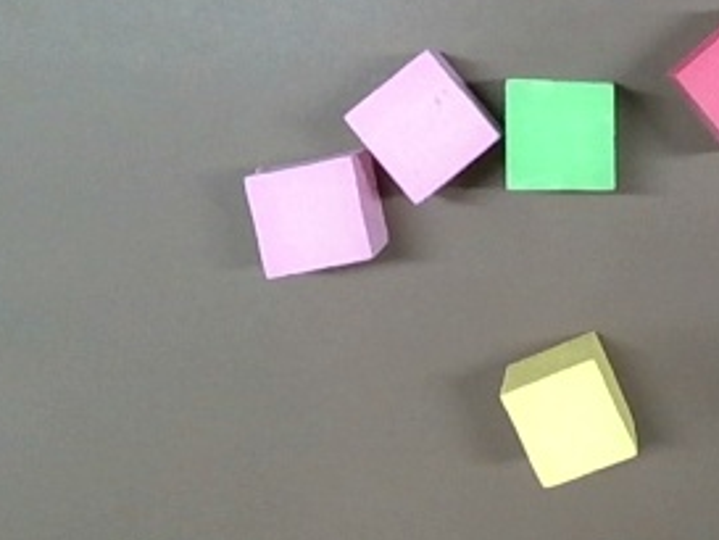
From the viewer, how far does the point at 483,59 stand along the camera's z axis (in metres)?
0.605

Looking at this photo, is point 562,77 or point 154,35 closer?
point 562,77

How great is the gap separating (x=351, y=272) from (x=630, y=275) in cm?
17.3

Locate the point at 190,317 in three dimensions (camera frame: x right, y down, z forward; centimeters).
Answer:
(-10.3, 2.9, 67.1)

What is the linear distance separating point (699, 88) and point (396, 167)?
17.1 centimetres

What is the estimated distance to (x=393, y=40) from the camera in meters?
0.614

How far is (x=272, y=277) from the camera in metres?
0.656

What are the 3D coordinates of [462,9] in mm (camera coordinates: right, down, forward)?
(61, -156, 602)

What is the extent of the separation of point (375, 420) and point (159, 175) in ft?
0.666

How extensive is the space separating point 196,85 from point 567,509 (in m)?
0.352

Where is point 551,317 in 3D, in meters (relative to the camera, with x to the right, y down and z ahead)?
(0.120, 0.029, 0.626)

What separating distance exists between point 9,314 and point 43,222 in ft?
0.213

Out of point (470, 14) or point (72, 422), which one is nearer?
point (470, 14)

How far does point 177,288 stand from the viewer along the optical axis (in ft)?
2.195

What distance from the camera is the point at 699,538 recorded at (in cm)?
63.4

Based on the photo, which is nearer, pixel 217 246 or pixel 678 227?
pixel 678 227

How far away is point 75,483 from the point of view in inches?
27.88

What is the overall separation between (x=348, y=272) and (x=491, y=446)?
142mm

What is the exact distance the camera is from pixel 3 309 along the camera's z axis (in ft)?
2.278

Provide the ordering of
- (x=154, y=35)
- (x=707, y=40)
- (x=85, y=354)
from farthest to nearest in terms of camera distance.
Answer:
1. (x=85, y=354)
2. (x=154, y=35)
3. (x=707, y=40)

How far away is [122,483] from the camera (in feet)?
2.302

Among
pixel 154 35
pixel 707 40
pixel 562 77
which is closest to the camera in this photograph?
pixel 707 40

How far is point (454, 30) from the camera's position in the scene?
0.605 metres
